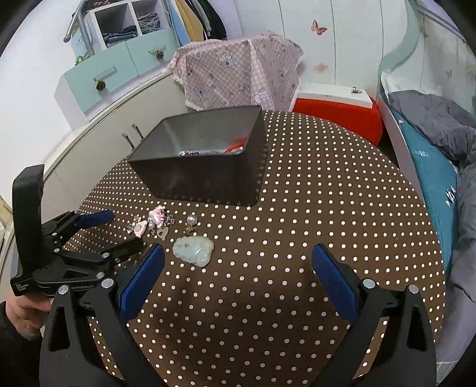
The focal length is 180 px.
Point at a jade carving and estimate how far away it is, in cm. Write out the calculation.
Position in the image: (193, 250)
Endpoints: (188, 263), (197, 235)
Span in pixels = √((197 - 188)² + (263 - 235)²) = 29 px
Physical span ≈ 2.8 cm
Distance from the camera = focal length · physical span / span in pixels = 180 · 2.8 / 29 = 17.4 cm
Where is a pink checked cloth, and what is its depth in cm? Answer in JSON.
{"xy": [238, 74], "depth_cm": 76.8}
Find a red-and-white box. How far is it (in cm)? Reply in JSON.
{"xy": [339, 116], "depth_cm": 104.7}
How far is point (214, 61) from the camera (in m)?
0.76
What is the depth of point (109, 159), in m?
0.65
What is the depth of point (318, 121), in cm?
26.0
